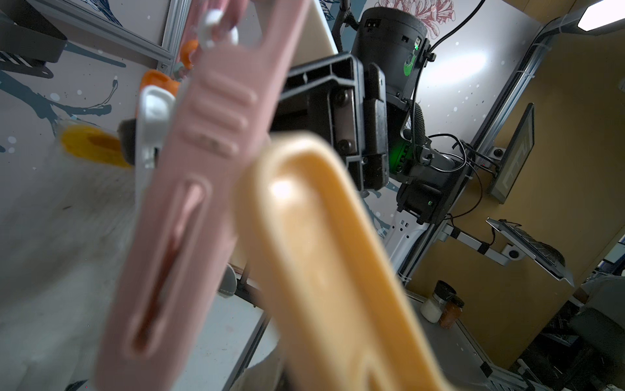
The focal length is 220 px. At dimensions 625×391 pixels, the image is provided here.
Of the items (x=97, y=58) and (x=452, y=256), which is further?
(x=452, y=256)

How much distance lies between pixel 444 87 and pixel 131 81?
0.956m

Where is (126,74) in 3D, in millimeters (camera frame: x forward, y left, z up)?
(625, 526, 311)

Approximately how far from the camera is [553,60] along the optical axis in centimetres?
67.4

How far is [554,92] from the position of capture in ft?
2.317

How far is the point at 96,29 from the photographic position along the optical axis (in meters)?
0.457

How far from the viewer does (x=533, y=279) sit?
0.914m

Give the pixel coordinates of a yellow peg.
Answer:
(321, 237)

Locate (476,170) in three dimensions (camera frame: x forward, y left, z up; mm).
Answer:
(732, -552, 64)

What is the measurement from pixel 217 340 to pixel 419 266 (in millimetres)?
770

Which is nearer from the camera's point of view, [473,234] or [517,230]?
[517,230]

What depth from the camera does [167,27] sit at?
0.656m

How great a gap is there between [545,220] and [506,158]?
506 millimetres

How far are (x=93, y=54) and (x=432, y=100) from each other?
3.073ft

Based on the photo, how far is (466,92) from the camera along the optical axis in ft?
2.294

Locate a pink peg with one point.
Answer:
(189, 202)

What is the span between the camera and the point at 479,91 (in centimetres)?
69.7

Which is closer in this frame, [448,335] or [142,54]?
[142,54]

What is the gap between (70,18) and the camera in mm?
410
